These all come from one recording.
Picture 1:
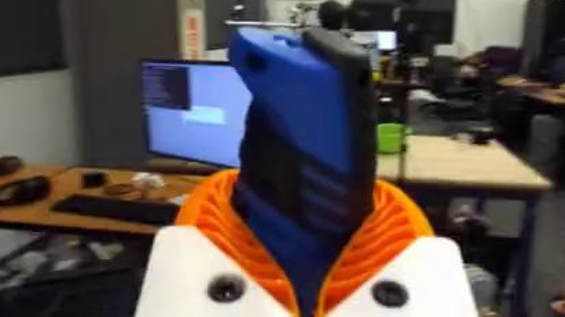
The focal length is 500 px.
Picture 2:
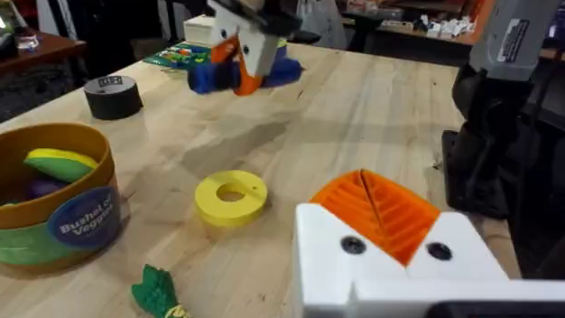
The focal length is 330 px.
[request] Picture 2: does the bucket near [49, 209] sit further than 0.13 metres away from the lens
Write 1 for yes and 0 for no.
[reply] 1
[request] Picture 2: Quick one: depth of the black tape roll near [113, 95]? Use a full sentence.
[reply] The black tape roll near [113, 95] appears at a camera distance of 0.55 metres.
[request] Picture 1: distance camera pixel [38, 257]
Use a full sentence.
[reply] The distance between the camera and pixel [38, 257] comes out to 2.69 metres.
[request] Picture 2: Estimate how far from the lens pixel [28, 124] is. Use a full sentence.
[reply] The camera sees pixel [28, 124] at a depth of 0.55 metres.
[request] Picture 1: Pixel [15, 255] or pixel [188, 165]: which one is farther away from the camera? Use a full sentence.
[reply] Comparing pixel [188, 165] and pixel [15, 255], the more distant object is pixel [15, 255].
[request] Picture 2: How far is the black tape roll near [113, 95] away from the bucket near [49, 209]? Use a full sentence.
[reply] The distance of the black tape roll near [113, 95] from the bucket near [49, 209] is about 0.33 metres.
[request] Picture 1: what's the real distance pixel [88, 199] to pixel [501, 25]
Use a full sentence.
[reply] distance from pixel [88, 199] to pixel [501, 25] is roughly 6.75 metres
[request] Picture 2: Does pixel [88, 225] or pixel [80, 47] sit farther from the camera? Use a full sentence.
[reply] Of pixel [88, 225] and pixel [80, 47], the one farther from the camera is pixel [80, 47].
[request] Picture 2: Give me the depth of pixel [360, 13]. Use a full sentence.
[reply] From the lens, pixel [360, 13] is about 1.84 metres away.
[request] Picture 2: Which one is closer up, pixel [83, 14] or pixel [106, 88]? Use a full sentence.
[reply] Of pixel [106, 88] and pixel [83, 14], the one nearer the lens is pixel [106, 88].
